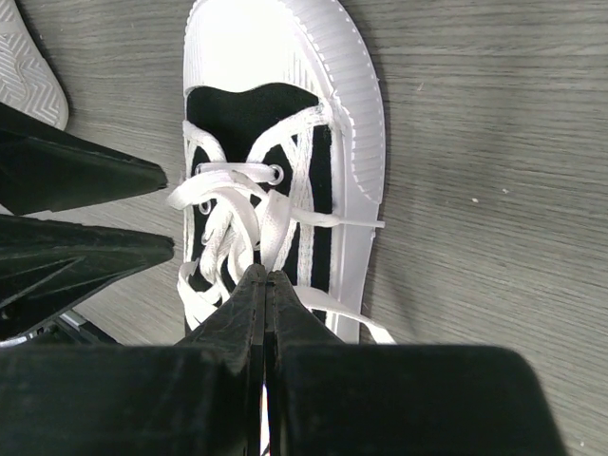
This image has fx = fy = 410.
Query: Not the pixel distance, the real one: how far is pixel (531,242) from pixel (544,154)? Round it.
Result: 0.03 m.
Query: what depth is pixel (544,154) at
Round it.
Result: 0.15 m.
Query: Please report the distance between the lens and pixel (604,313). Round it.
Result: 0.16 m.
Query: Can you tell how far pixel (392,126) is from the camera? Round it.
Result: 0.18 m.
